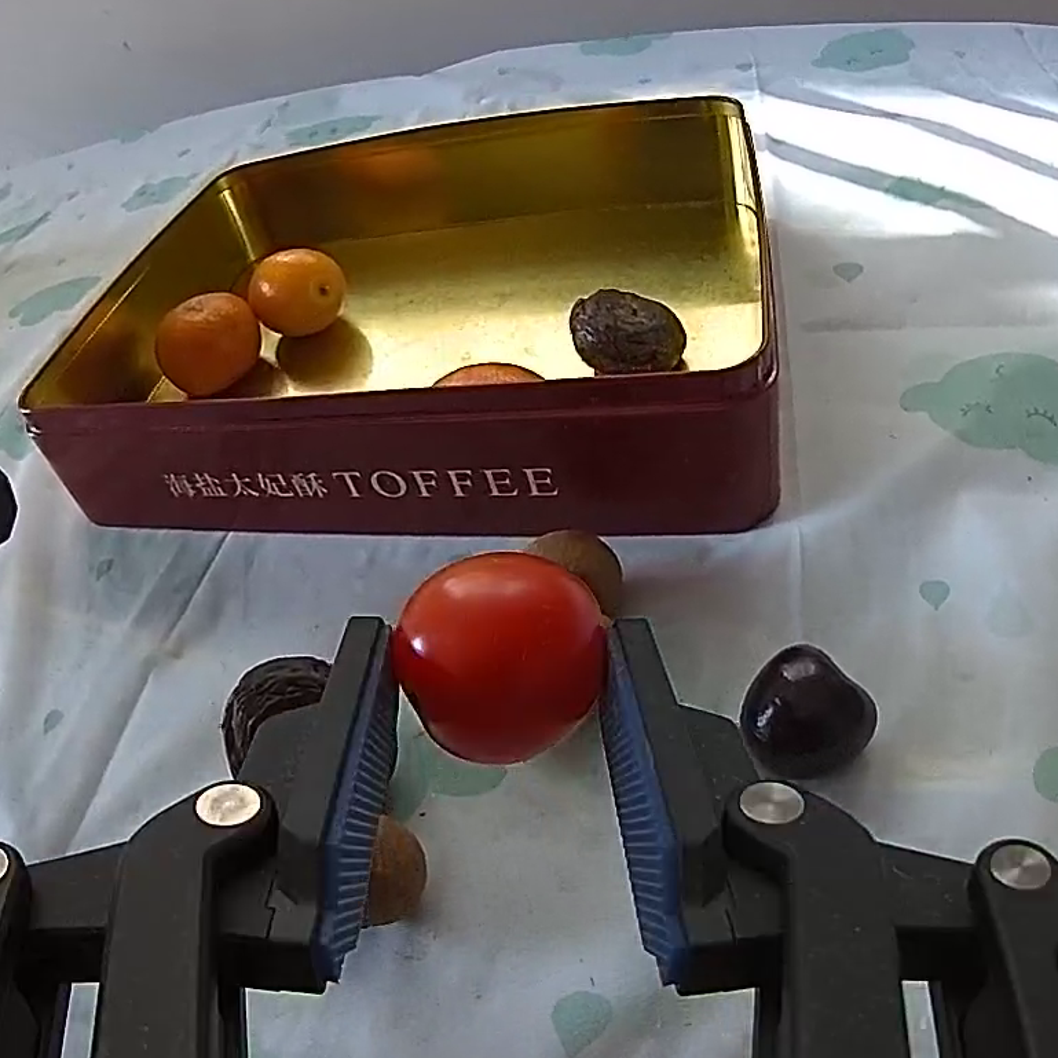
width across the tomato: 0.029 m
estimated depth of the tomato: 0.109 m
